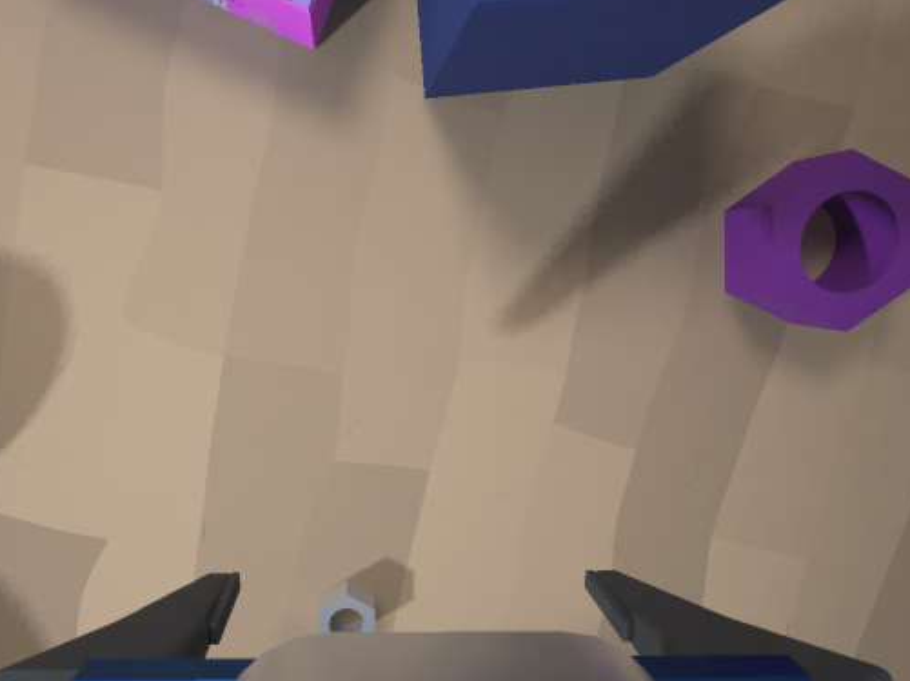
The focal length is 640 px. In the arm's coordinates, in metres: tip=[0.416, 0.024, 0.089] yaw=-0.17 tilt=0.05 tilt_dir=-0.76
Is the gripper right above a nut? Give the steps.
Nut: pixel (346, 598)
Spot straight below the gripper: (393, 494)
Error right in the image ≈ -0.014 m
Error up in the image ≈ -0.028 m
Image right, in the arm's axes = (cos(yaw), sin(yaw)) = (cos(-0.17), sin(-0.17)) = (0.986, -0.169)
Image up, in the arm's axes = (-sin(yaw), cos(yaw)) = (0.169, 0.986)
Move = error right · image right + error up · image up = -0.014 · (0.986, -0.169) + (-0.028) · (0.169, 0.986) = (-0.019, -0.025) m
New position = tip + move = (0.416, 0.024) + (-0.019, -0.025) = (0.397, -0.001) m
Distance to move = √((-0.019)² + (-0.025)²) = 0.031 m
Lined up (within 0.02 m)? 0.031 ≥ 0.02, so no
